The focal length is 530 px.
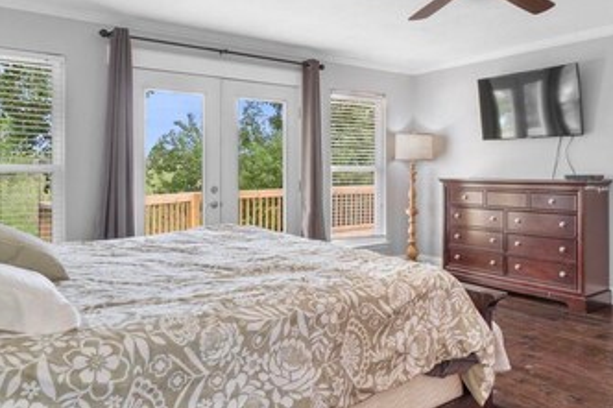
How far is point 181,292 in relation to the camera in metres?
1.87

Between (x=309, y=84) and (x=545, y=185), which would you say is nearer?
(x=545, y=185)

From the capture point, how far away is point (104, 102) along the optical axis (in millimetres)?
4430

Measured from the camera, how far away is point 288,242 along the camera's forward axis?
2.90 metres

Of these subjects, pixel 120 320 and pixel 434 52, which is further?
pixel 434 52

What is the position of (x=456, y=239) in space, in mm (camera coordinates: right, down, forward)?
(1560, 357, 5267)

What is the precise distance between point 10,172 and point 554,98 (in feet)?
14.9

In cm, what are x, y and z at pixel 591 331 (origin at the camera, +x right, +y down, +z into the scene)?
(211, 94, 369)

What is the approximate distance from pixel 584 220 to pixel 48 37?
4453 millimetres

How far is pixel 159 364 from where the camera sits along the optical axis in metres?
1.42

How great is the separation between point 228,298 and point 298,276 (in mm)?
368

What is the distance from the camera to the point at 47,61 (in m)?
4.26

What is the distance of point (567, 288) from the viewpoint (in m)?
4.23

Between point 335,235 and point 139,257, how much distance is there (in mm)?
3401

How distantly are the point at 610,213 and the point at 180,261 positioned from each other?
12.2ft

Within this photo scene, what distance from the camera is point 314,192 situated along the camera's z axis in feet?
17.3

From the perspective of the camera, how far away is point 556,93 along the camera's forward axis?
458cm

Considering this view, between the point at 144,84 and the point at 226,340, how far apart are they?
3.58m

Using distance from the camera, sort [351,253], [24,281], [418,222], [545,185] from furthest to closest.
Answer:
[418,222] → [545,185] → [351,253] → [24,281]

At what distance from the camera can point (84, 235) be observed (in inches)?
174

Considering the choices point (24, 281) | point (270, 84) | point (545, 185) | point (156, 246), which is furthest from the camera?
point (270, 84)

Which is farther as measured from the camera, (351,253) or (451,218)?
(451,218)

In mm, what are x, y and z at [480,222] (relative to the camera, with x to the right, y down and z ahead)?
(1723, 180, 4989)
